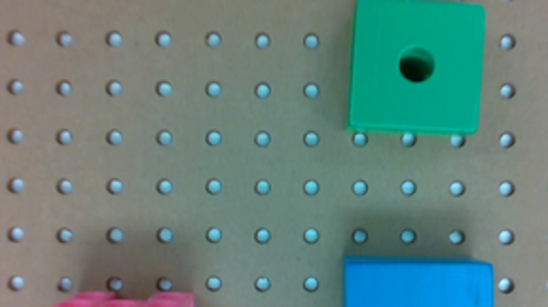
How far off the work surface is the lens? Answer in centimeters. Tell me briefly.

The lens's height over the work surface is 30 cm.

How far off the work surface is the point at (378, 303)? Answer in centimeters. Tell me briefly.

Measured up from the work surface, the point at (378, 303) is at 3 cm.

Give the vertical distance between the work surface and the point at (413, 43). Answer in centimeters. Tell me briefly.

The point at (413, 43) is 3 cm above the work surface.

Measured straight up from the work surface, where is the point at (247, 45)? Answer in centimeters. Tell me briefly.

The point at (247, 45) is 0 cm above the work surface.

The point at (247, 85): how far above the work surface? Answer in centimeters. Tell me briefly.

The point at (247, 85) is 0 cm above the work surface.

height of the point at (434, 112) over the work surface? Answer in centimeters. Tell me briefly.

The point at (434, 112) is 3 cm above the work surface.

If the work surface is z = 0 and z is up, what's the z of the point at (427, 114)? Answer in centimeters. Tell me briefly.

Measured up from the work surface, the point at (427, 114) is at 3 cm.

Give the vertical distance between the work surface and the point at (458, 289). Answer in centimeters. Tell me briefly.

Measured up from the work surface, the point at (458, 289) is at 3 cm.

